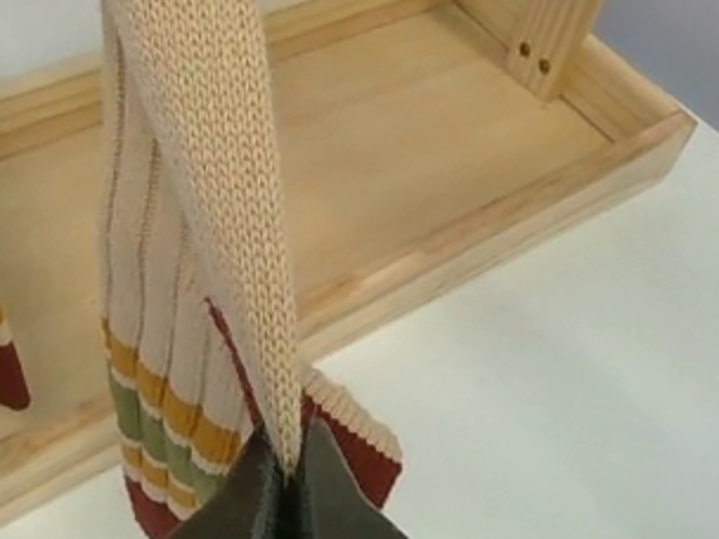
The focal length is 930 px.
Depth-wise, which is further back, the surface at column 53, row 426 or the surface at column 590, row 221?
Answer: The surface at column 590, row 221.
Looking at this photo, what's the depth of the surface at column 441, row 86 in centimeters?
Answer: Approx. 68.9 cm.
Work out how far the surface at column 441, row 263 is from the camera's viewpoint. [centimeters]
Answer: Approx. 53.1 cm.
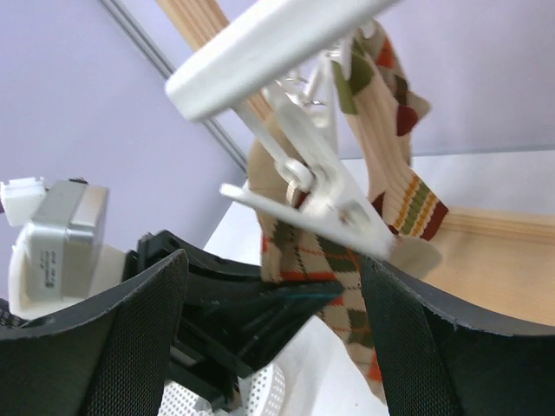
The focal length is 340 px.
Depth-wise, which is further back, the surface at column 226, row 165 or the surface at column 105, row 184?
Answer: The surface at column 226, row 165.
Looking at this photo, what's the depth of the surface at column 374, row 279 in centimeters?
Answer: Approx. 12.2 cm.
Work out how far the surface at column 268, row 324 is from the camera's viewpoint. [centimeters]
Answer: Approx. 21.1 cm.
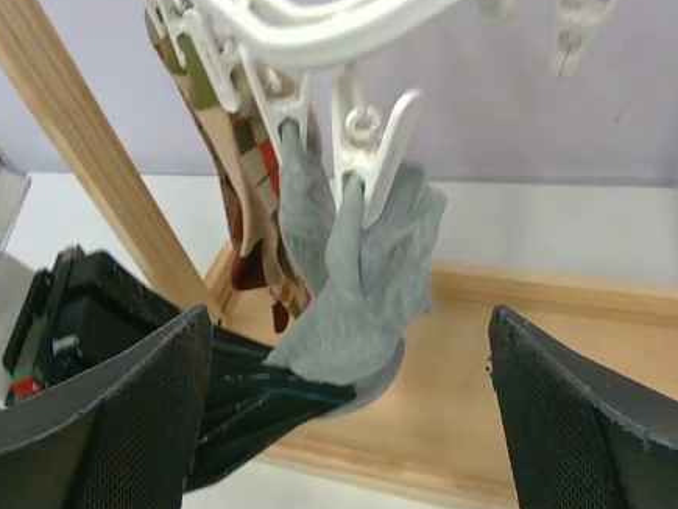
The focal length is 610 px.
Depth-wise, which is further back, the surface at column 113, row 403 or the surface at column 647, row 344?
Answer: The surface at column 647, row 344.
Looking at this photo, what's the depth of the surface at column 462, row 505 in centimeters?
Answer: Approx. 52.9 cm.
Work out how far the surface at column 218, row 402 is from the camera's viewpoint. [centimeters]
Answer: Approx. 24.7 cm.
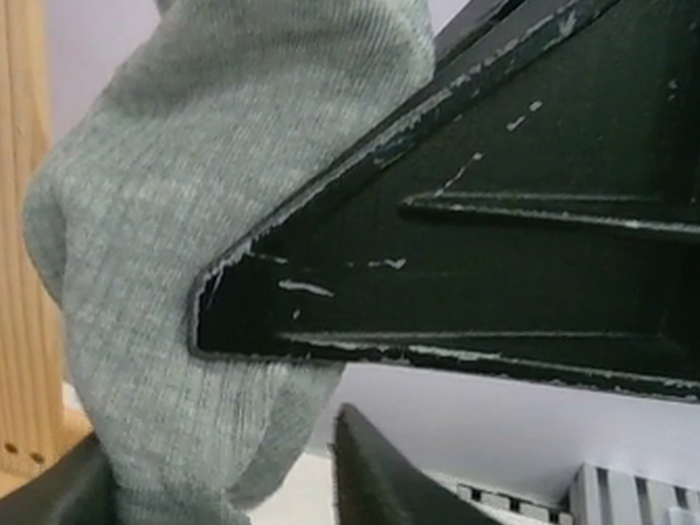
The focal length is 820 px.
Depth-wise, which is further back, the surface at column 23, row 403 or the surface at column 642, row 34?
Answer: The surface at column 23, row 403.
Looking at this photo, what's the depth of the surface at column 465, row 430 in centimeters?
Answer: Approx. 65.9 cm.
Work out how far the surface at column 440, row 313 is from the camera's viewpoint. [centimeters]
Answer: Approx. 12.1 cm.
